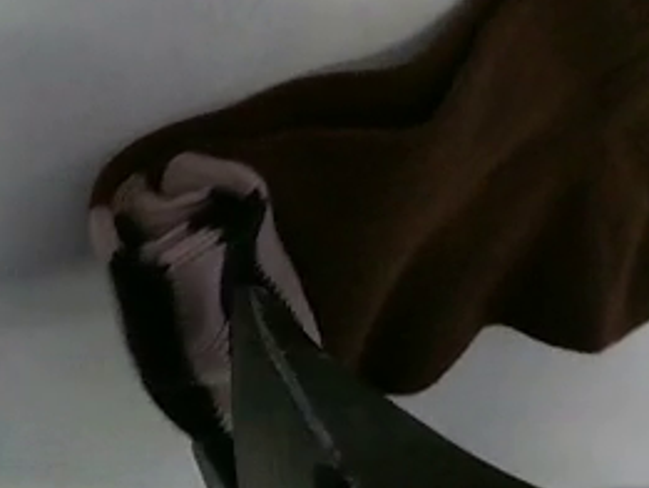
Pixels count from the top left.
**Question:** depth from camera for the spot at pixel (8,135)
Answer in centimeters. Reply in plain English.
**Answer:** The spot at pixel (8,135) sits 15.1 cm from the camera.

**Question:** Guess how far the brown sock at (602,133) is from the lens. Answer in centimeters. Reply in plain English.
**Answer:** The distance from the camera to the brown sock at (602,133) is 20.7 cm.

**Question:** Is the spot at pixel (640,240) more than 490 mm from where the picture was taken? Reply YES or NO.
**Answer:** NO.

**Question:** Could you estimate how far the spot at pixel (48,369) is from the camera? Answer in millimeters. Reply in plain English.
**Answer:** The spot at pixel (48,369) sits 182 mm from the camera.

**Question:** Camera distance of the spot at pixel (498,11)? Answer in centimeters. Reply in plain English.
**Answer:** From the viewpoint of this photo, the spot at pixel (498,11) is 18.2 cm away.

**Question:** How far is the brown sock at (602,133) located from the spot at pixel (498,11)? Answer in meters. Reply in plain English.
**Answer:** Measured in 3D, the distance from the brown sock at (602,133) to the spot at pixel (498,11) is 0.040 m.

